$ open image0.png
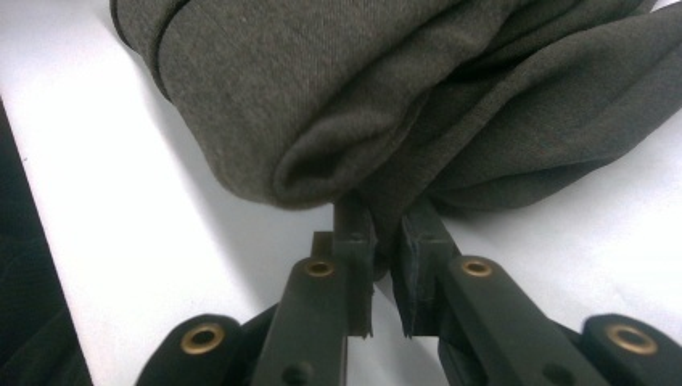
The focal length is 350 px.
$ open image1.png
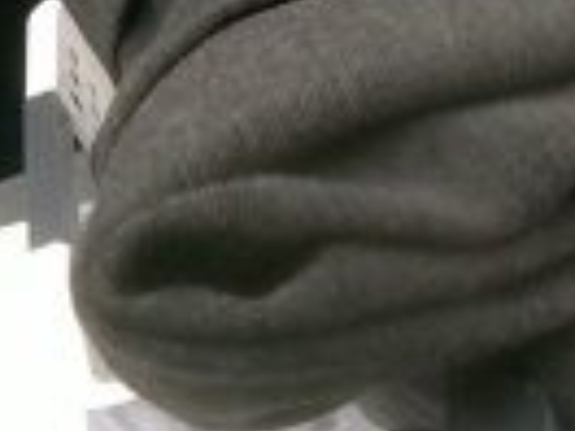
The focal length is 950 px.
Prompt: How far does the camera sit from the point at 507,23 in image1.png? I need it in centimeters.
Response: Roughly 7.9 centimeters

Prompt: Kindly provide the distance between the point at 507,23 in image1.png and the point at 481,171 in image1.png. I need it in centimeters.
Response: Roughly 1.2 centimeters

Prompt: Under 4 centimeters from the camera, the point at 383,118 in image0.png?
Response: No

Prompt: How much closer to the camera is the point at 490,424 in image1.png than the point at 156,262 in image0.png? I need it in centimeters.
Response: 4.7 centimeters

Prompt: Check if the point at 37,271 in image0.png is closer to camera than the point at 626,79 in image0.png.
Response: No

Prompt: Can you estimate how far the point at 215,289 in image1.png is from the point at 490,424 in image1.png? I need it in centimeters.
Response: Roughly 2.7 centimeters

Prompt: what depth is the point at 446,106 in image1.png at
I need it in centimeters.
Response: Roughly 8.1 centimeters

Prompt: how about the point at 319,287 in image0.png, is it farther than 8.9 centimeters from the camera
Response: No

